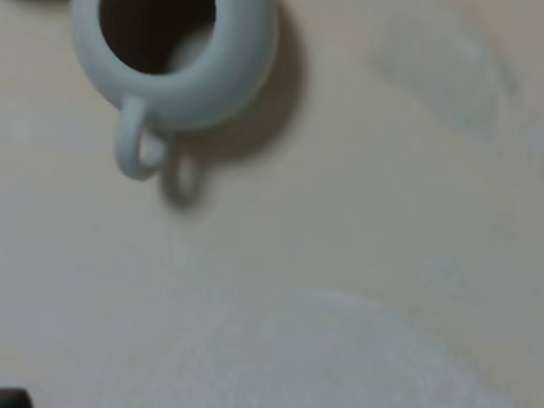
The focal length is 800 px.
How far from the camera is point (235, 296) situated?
0.387m

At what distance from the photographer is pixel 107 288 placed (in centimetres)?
39.6

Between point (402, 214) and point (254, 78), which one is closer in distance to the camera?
point (254, 78)

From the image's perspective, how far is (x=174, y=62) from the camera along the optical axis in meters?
0.383

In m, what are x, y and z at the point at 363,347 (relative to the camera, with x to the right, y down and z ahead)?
(0.044, 0.069, 0.379)

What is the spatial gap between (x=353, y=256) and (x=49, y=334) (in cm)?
15.4

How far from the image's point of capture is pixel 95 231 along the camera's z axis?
395 mm

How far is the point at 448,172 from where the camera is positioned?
0.369 meters

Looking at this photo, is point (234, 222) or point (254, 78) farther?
point (234, 222)

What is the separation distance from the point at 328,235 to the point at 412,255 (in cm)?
4.1

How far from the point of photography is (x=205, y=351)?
390 mm

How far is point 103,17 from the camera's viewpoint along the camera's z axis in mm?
339

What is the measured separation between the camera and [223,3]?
325 mm

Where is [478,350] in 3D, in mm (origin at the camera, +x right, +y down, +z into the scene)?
(97, 69, 371)

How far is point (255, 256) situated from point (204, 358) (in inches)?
2.20

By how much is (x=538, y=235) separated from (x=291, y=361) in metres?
0.130

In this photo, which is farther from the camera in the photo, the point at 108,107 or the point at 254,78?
the point at 108,107

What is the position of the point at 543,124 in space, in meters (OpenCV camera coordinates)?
(0.123, -0.036, 0.362)

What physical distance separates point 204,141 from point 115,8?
7.3 cm

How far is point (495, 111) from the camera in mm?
365

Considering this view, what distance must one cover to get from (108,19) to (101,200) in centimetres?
9.1
